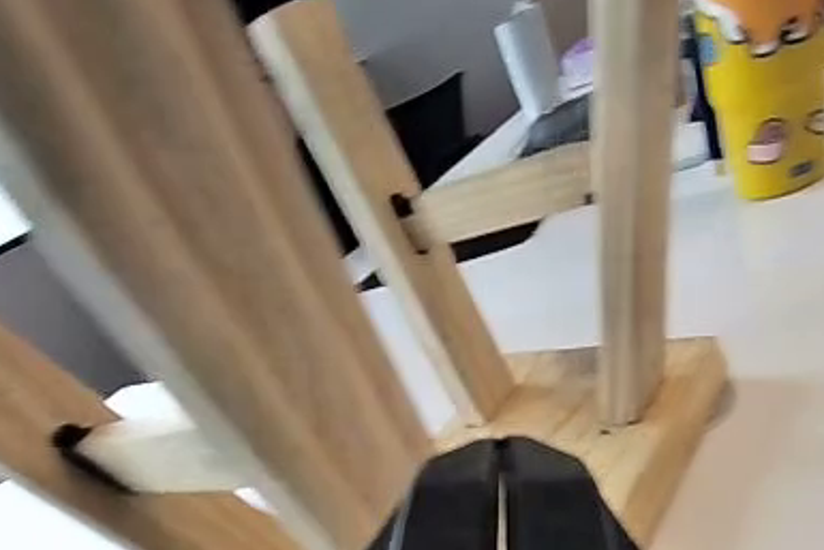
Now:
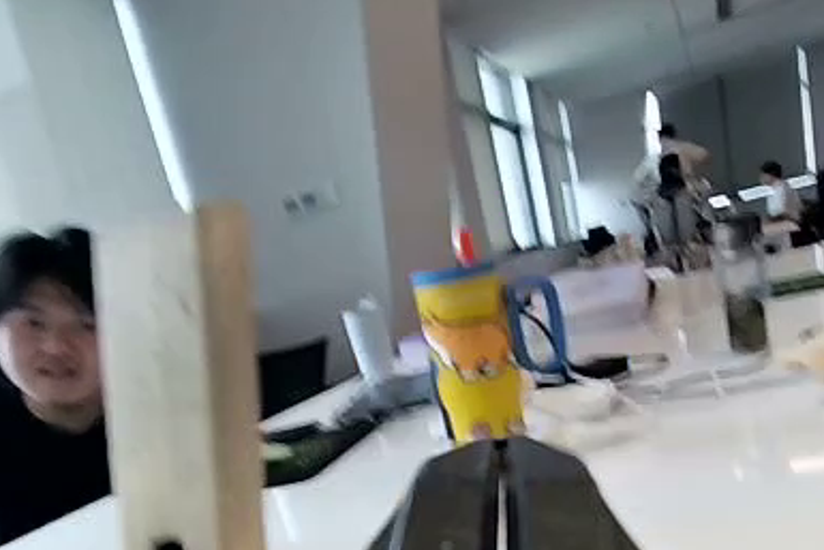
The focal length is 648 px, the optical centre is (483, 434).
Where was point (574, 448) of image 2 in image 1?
out of view
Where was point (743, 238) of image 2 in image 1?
out of view
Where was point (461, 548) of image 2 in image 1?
on the gripper
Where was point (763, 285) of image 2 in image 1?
out of view
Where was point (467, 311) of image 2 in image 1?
out of view
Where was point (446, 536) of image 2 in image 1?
on the gripper
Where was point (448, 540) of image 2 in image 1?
on the gripper
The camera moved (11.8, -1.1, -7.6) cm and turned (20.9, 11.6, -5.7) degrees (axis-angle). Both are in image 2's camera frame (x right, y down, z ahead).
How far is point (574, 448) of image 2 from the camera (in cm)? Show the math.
Same point in image 1: out of view, so can't triangulate
Depth ~ 63.0 cm
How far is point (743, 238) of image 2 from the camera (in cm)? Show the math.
Same point in image 1: out of view, so can't triangulate
Depth ~ 79.7 cm
